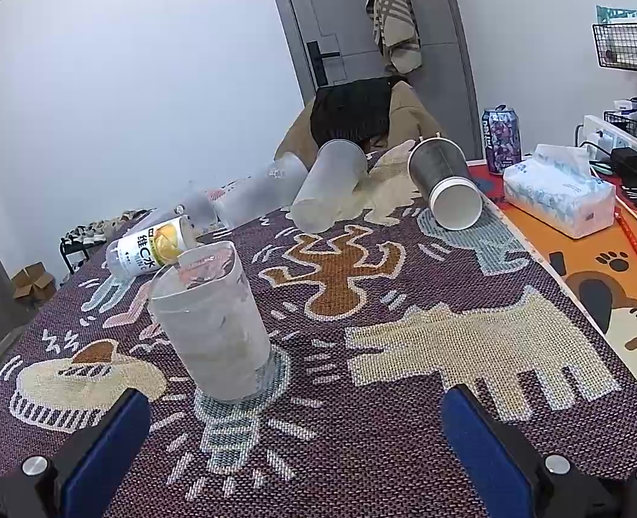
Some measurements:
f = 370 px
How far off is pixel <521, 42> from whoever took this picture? 105.3cm
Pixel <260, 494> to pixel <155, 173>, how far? 202.9cm
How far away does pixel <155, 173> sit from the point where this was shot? 190.0cm
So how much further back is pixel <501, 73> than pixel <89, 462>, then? 124.2cm
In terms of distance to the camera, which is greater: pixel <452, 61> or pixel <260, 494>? pixel <452, 61>
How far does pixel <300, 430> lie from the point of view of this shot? 22.2cm
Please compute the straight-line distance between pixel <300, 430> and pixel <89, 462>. 17.7cm
